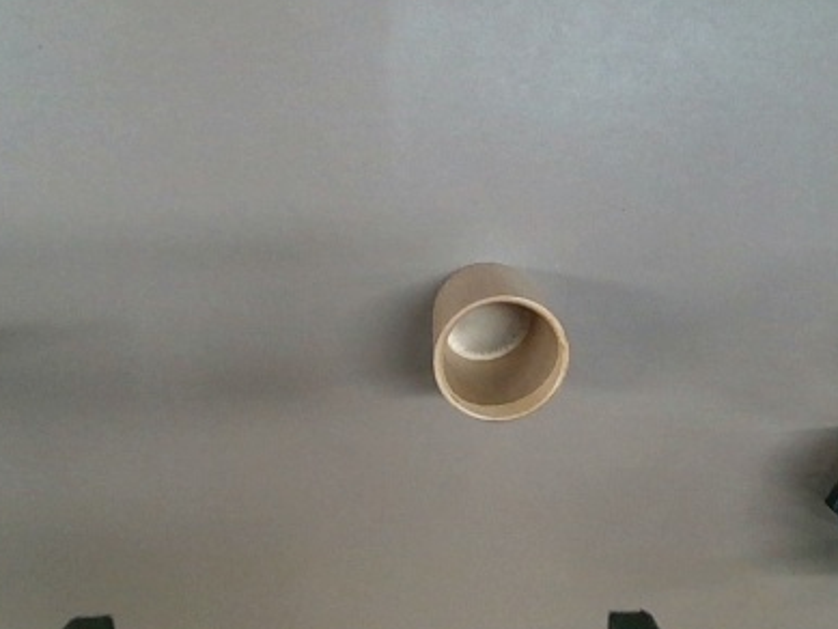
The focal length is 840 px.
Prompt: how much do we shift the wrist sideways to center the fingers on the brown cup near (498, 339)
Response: Right by 71mm.

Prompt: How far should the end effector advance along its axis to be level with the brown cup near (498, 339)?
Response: 444mm.

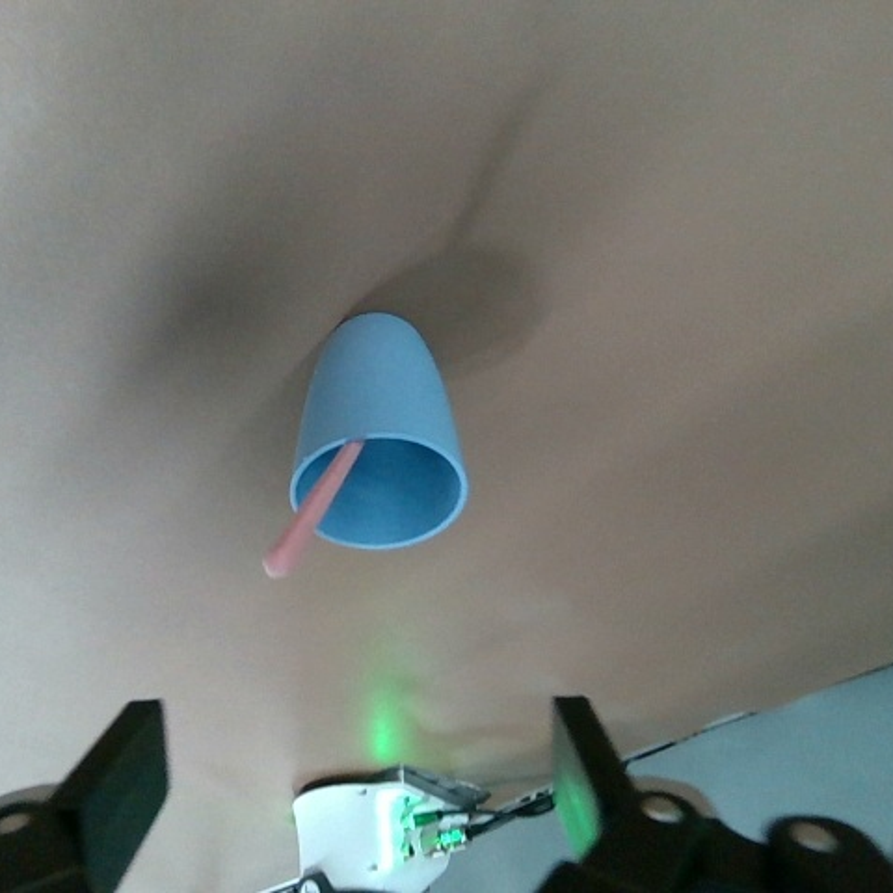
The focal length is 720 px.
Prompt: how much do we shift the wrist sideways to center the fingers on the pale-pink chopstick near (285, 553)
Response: Left by 35mm.

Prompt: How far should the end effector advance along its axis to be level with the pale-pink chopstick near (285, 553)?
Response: 114mm.

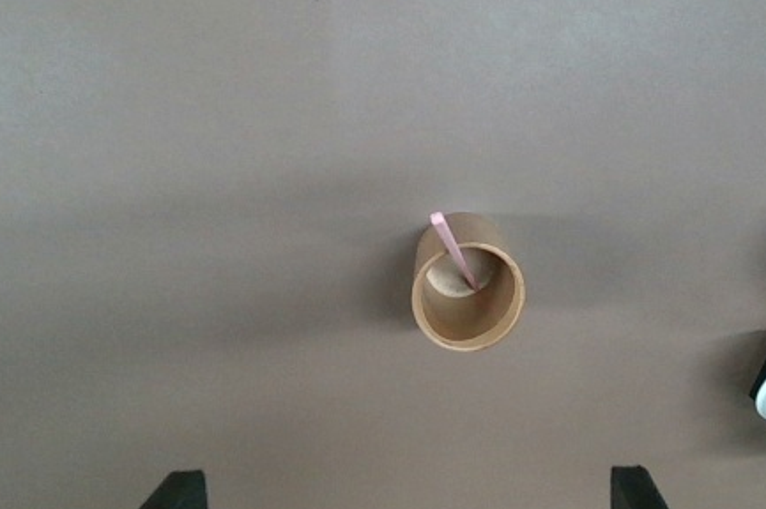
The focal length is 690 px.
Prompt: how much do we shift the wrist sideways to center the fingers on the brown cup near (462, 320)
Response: Right by 19mm.

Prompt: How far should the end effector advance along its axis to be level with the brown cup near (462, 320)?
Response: 390mm.

